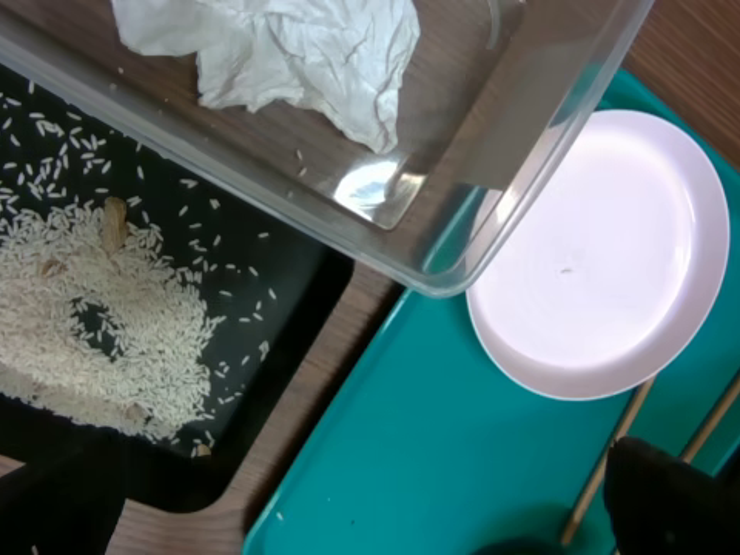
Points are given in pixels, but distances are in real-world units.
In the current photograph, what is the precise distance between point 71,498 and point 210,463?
25.8 centimetres

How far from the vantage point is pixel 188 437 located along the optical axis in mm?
309

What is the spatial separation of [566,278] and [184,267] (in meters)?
0.243

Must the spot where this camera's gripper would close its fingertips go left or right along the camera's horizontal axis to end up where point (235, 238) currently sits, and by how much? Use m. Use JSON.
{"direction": "left", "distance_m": 0.076}

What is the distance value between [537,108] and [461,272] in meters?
0.091

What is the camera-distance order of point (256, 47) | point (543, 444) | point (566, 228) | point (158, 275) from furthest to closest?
1. point (543, 444)
2. point (566, 228)
3. point (158, 275)
4. point (256, 47)

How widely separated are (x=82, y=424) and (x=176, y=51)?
8.55 inches

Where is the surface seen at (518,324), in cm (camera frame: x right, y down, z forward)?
(9.9, 3.2, 33.5)

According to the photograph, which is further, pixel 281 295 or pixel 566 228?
pixel 566 228

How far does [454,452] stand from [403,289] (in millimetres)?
125

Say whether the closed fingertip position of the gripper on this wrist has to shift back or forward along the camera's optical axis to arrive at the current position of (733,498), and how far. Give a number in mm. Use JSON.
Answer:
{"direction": "back", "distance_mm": 27}

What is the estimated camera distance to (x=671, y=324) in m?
0.352

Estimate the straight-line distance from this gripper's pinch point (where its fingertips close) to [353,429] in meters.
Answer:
0.243

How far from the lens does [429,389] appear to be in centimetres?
33.4

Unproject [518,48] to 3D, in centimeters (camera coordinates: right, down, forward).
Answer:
(8.9, -13.7, 29.8)

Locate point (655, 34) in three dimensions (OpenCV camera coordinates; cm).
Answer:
(18.1, -15.4, 31.5)

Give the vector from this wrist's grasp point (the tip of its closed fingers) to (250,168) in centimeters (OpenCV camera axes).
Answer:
(-6.5, -9.4, 18.2)

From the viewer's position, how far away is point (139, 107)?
0.841 feet

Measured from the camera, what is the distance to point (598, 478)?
0.378 m

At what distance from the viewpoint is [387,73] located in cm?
27.8

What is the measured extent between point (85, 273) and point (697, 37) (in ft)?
1.317

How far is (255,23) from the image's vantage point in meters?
0.248

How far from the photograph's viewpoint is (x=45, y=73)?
17.5 cm

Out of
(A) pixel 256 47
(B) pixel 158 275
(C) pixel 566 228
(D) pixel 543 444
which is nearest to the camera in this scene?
(A) pixel 256 47

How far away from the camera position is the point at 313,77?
267 millimetres

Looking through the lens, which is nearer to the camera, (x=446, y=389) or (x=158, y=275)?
(x=158, y=275)

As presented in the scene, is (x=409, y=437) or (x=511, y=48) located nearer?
(x=511, y=48)
